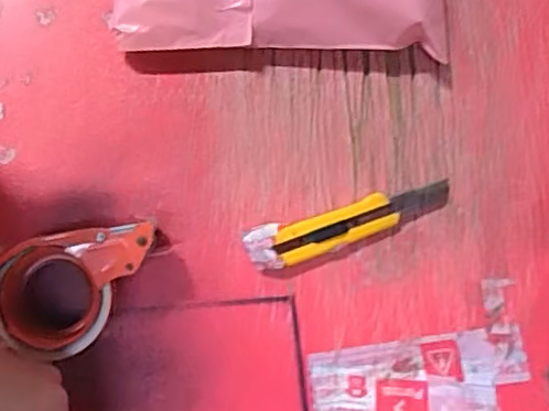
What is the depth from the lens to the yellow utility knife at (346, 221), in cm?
56.8
